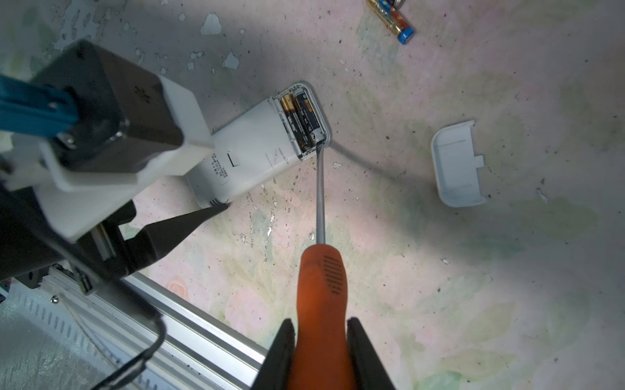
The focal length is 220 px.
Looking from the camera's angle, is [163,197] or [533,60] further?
[163,197]

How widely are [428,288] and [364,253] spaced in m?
0.058

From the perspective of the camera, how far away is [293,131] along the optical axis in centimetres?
18.3

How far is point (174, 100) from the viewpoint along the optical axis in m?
0.094

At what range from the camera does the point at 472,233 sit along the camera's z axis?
0.171m

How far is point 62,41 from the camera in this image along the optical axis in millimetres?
233

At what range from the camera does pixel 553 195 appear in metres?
0.158

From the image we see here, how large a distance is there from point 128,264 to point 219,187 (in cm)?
8.6

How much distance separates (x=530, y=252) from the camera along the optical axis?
6.49 inches

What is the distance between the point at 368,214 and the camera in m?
0.186

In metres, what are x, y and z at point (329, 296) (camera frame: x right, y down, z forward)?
(0.004, 0.033, 0.084)

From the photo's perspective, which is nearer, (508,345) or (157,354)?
(508,345)

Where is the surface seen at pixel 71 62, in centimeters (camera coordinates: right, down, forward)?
(-7.6, -4.1, 6.8)

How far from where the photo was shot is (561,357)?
0.551 feet

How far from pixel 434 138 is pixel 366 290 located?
0.128 metres

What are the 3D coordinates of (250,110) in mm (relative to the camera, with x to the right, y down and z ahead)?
(-59, -77, 192)

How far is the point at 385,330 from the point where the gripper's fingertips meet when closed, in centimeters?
12.8

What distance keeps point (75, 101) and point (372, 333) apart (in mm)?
225

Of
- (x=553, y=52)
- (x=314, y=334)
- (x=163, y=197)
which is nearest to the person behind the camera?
(x=314, y=334)

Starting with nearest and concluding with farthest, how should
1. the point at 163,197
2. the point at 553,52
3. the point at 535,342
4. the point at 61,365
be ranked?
the point at 553,52
the point at 535,342
the point at 163,197
the point at 61,365

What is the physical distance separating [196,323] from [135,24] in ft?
0.940

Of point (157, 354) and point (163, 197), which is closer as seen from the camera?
point (163, 197)

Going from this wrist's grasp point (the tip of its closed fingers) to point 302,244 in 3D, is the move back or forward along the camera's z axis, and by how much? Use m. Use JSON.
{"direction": "forward", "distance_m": 0.107}

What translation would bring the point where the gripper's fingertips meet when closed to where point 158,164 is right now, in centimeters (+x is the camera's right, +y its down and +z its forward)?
(-6.8, -6.7, 0.1)

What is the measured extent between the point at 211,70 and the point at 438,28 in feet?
0.625

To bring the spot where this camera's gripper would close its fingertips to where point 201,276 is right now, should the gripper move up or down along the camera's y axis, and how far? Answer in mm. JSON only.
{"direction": "down", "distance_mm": 20}

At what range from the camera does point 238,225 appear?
21.3cm
